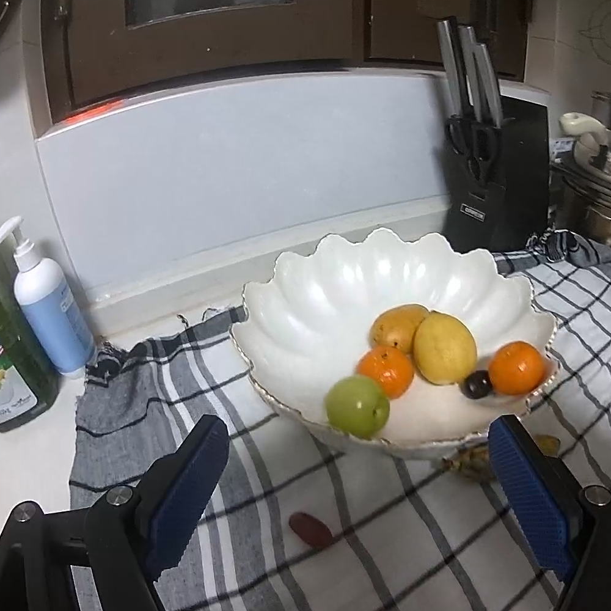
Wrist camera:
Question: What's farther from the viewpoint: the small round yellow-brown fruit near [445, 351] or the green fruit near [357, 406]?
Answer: The small round yellow-brown fruit is the farther one.

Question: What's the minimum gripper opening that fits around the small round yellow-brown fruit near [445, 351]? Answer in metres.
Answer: Around 0.054 m across.

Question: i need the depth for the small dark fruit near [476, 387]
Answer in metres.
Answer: Close to 0.306 m.

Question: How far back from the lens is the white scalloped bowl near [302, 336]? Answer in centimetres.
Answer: It's about 37.4 cm away.

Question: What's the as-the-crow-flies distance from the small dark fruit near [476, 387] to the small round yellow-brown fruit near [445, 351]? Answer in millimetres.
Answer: About 43 mm, straight-line.

